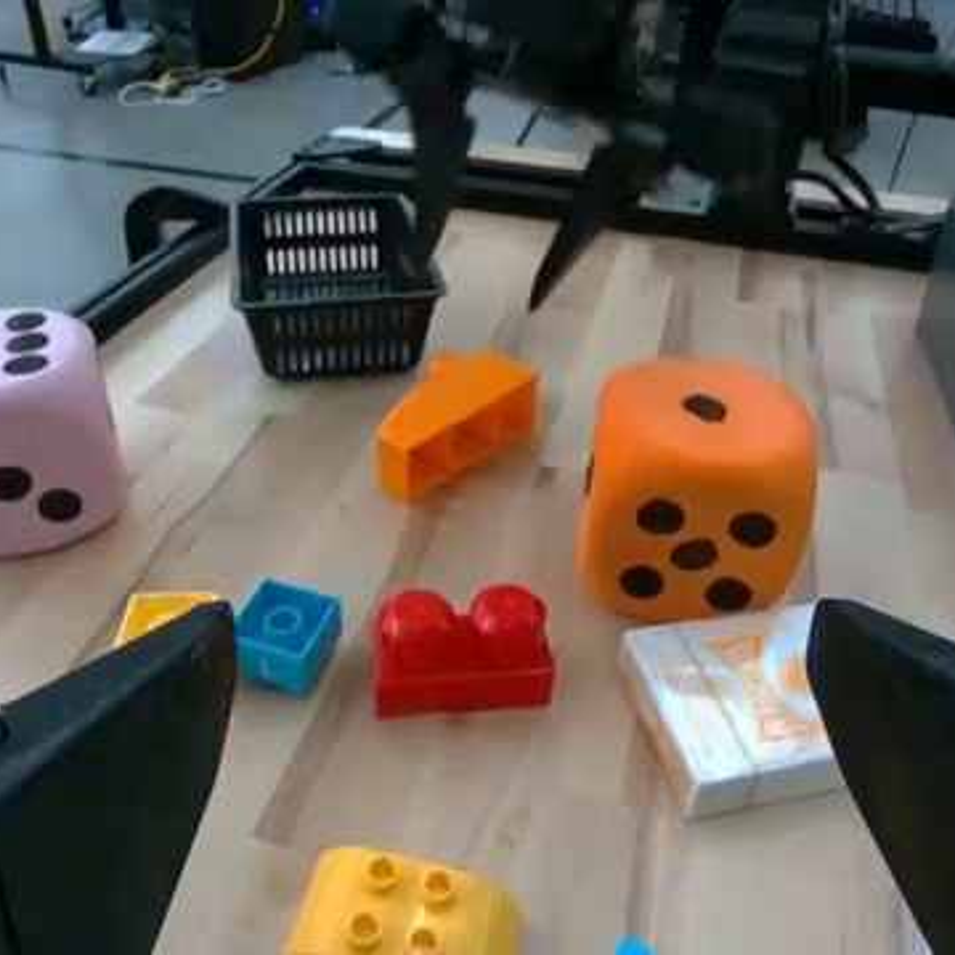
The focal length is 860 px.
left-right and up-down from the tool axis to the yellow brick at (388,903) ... Left: 3 centimetres; down: 13 centimetres.
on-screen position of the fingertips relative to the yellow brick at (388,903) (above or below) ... Above.
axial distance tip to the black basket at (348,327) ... 37 centimetres.
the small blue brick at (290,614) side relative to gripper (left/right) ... Left.
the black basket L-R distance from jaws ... Left: 7 centimetres.
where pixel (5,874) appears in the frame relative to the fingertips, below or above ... Below.
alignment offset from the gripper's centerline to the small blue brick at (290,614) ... Left: 7 centimetres; down: 10 centimetres.
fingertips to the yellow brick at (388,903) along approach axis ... 8 centimetres.
